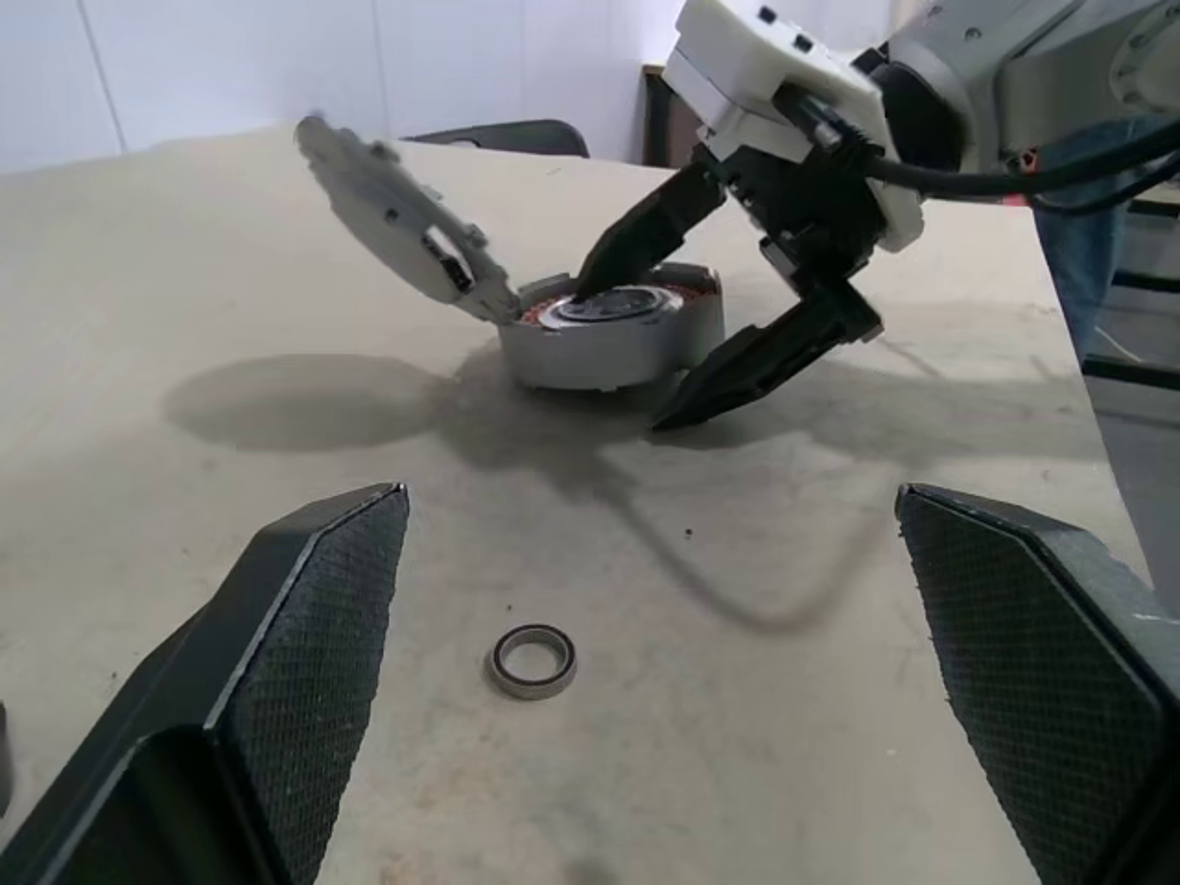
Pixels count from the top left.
Operator: What is the length of the lid located at 391,212 at its widest or tallest, whichever is longer, in m? Answer in a sentence.
Robot: The longest visible dimension of the lid located at 391,212 is 0.095 m.
Operator: The lid located at 391,212 — depth, in m? Answer in a sentence.
Robot: The scene depth at the lid located at 391,212 is 0.221 m.
